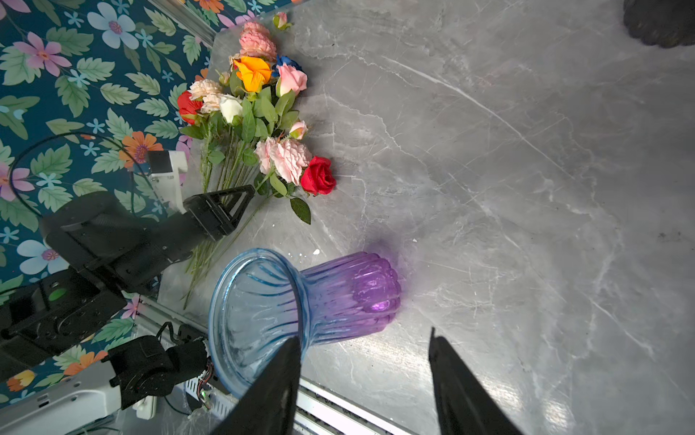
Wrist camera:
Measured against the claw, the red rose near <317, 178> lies left.
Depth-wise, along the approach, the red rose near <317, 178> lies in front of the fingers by 32.3 centimeters.
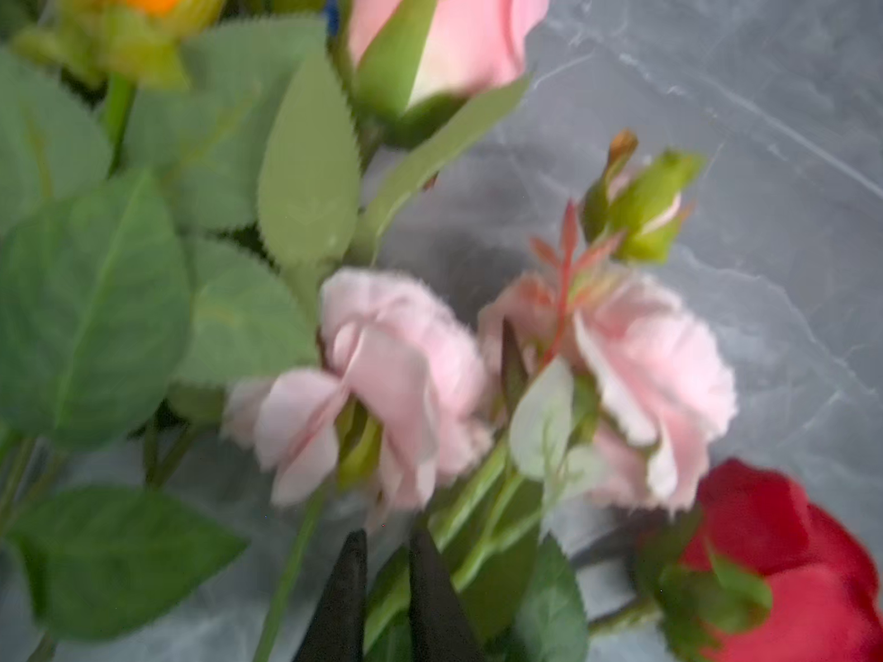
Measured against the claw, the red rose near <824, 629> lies right.
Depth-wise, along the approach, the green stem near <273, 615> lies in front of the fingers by 0.9 centimeters.
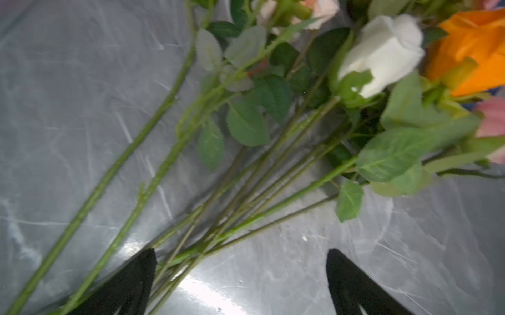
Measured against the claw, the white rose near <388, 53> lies right.
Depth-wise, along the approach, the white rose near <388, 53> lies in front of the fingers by 7.5 centimeters.
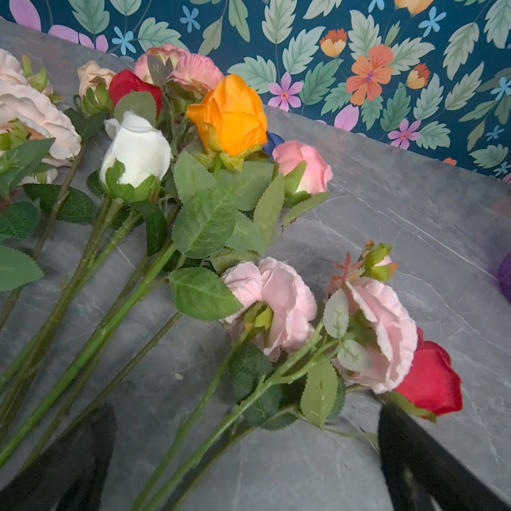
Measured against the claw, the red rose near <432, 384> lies right.
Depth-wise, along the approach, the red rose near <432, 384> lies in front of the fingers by 8.1 centimeters.
